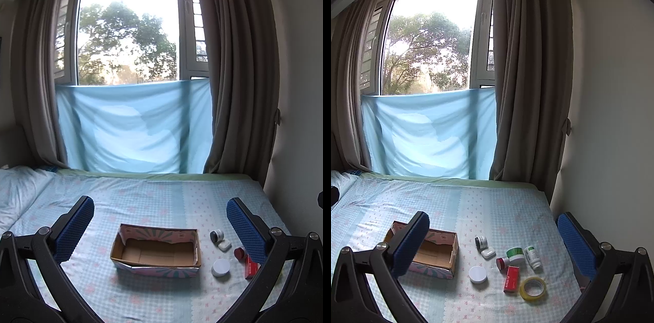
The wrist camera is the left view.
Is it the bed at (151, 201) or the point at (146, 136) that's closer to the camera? The bed at (151, 201), by the look of it.
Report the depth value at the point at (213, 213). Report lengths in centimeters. About 75.4 cm from the camera.
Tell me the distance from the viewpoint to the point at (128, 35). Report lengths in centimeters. The camera is 88.9 cm from the point at (128, 35).
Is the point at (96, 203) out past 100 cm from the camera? no
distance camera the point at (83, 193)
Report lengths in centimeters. About 90.5 cm from the camera.
